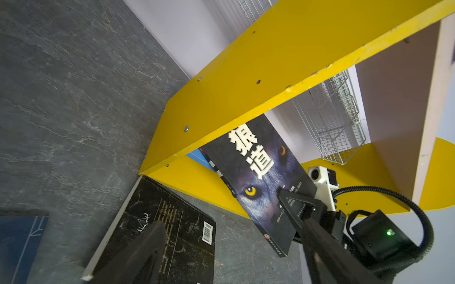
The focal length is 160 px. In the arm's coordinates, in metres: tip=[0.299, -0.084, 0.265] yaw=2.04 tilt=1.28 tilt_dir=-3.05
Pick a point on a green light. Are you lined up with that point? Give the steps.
Green light: at (388, 232)
Going straight down, the gripper lands at: (84, 252)
Gap right in the picture ≈ 0.300 m
Gap up in the picture ≈ 0.021 m
Picture right, in the arm's axes = (cos(yaw), sin(yaw)) = (cos(2.04), sin(2.04)) = (-0.452, 0.892)
Picture up, in the arm's axes = (-sin(yaw), cos(yaw)) = (-0.892, -0.452)
Move = gap right × picture right + gap up × picture up = 0.300 × (-0.452, 0.892) + 0.021 × (-0.892, -0.452) = (-0.154, 0.258) m
Target = tip + move = (0.299, -0.084) + (-0.154, 0.258) = (0.145, 0.174) m
Length of the move = √((-0.154)² + 0.258²) = 0.300 m
Lined up (within 0.02 m)? 0.300 ≥ 0.02, so no
